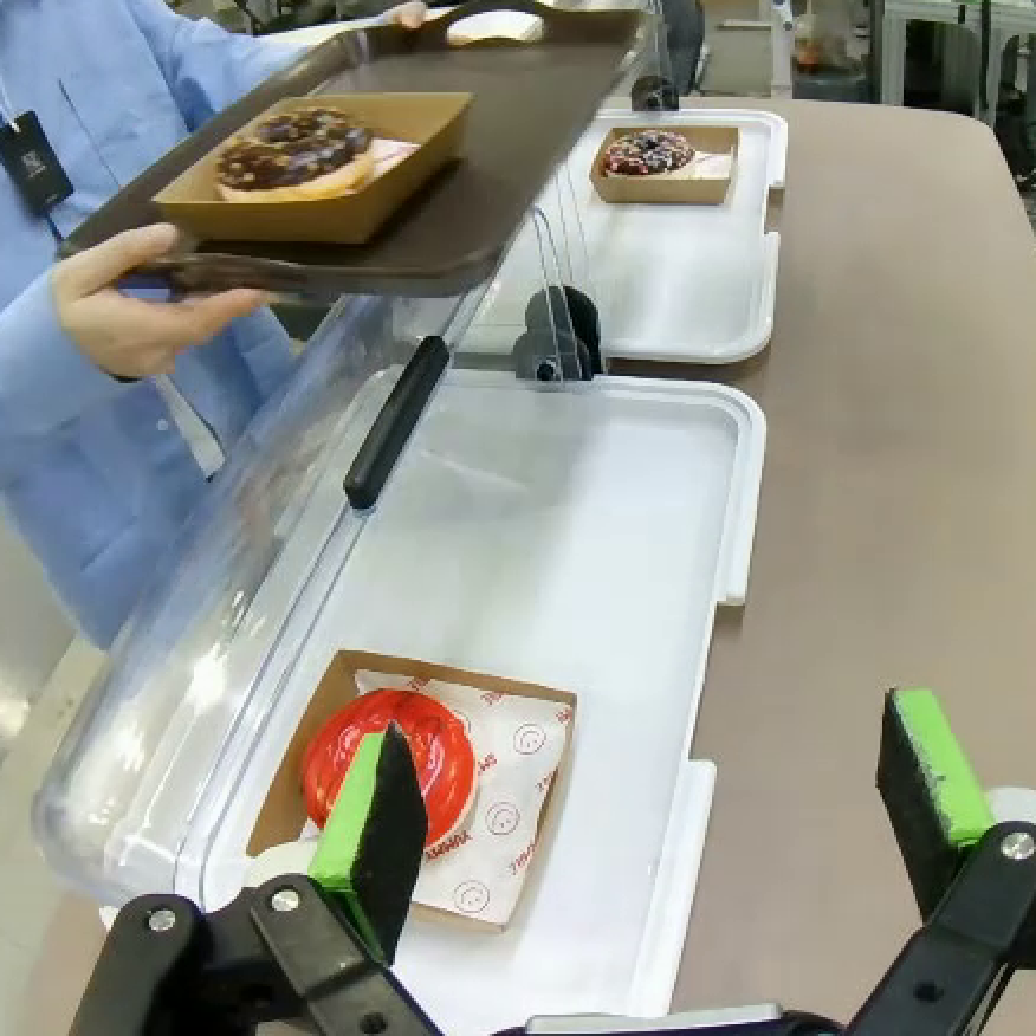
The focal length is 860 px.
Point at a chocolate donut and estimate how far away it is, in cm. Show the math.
Pixel: (654, 150)
Opposite edges: (606, 153), (694, 153)
Size in pixels = 694 − 606 = 88 px
Actual size ≈ 8.9 cm
Distance from the camera = focal length × actual size / size in pixels = 860 × 8.9 / 88 = 87.0 cm
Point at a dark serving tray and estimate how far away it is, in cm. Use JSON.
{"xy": [538, 91], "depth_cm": 52.0}
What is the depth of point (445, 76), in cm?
56.8
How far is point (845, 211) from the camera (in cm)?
78.0
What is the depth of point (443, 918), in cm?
38.3
